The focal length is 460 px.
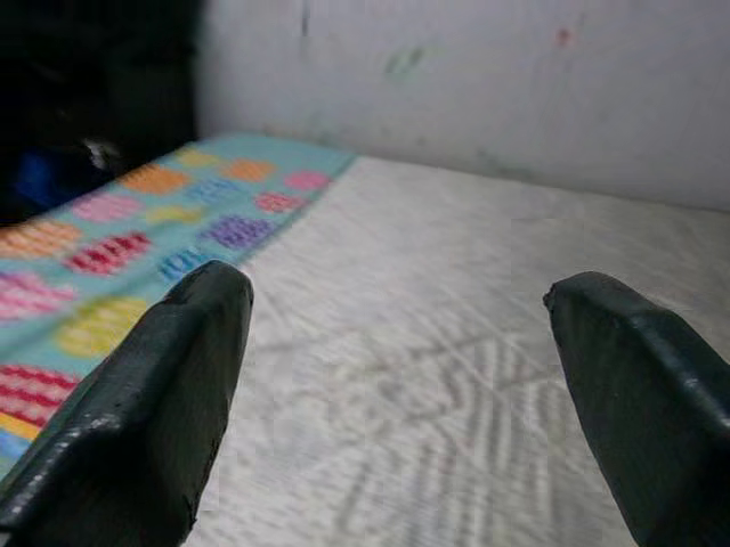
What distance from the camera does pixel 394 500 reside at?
0.478m

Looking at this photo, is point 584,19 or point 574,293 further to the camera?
point 584,19

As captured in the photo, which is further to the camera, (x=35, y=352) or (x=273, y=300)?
(x=273, y=300)

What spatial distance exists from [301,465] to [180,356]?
0.489 m

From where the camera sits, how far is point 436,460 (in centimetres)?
52.4

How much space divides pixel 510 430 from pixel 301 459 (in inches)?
10.00

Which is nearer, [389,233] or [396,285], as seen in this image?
[396,285]

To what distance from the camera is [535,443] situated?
0.556 m

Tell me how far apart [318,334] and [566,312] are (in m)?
0.626

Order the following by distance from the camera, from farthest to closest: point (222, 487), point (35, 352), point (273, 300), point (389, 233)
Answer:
point (389, 233) → point (273, 300) → point (35, 352) → point (222, 487)

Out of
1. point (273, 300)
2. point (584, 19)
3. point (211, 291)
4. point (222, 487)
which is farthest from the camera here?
point (584, 19)

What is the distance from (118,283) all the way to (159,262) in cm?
8.4

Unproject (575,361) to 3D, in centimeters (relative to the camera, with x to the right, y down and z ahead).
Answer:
(4.2, 1.8, 9.4)

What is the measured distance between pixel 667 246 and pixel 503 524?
875 mm

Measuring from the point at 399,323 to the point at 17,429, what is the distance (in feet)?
1.648

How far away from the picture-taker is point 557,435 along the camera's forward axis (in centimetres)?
57.0

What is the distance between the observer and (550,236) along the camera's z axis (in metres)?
1.069

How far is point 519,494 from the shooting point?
49.5 cm

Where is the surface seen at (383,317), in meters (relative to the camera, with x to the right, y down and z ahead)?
(0.027, 0.077, 0.751)

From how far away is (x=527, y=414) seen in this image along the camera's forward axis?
0.595 meters

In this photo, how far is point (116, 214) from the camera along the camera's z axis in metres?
0.983

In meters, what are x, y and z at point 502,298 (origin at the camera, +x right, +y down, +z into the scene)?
(0.240, 0.050, 0.828)

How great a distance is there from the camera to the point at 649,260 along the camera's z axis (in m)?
1.003
